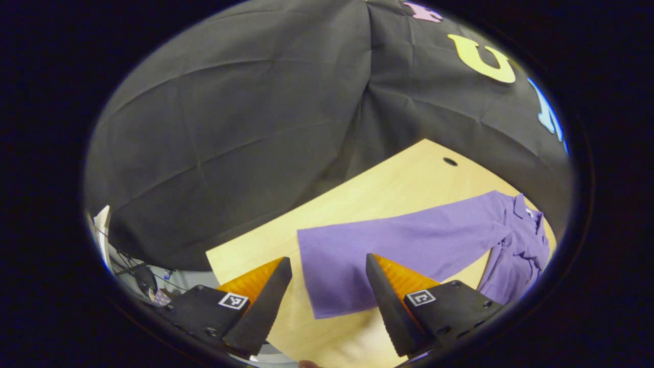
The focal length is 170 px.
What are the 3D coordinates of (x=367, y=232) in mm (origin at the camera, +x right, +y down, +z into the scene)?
(56, 71, 213)

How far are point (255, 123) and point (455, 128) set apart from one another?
0.874 meters

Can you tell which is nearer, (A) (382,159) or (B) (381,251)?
(B) (381,251)

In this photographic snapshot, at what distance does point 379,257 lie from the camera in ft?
0.448

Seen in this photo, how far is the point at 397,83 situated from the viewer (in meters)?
0.659

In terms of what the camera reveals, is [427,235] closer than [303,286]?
No

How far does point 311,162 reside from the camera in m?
0.882

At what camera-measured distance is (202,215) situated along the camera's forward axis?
22.28 inches

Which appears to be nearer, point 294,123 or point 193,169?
point 193,169

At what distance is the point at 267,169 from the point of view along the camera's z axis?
0.721m

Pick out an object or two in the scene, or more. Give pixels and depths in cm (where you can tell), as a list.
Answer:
- purple shirt (516, 240)
- sleeve (403, 245): 19.5 cm
- tabletop (388, 184): 30.7 cm

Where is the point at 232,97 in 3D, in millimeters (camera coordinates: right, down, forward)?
(-349, -382, 445)

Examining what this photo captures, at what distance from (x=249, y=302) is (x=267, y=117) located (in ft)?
2.275

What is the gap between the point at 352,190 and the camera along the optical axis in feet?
0.943

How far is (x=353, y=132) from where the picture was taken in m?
0.984

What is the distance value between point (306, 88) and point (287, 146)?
32.9cm

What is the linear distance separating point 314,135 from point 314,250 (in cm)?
72.7

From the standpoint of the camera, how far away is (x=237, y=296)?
0.064 m
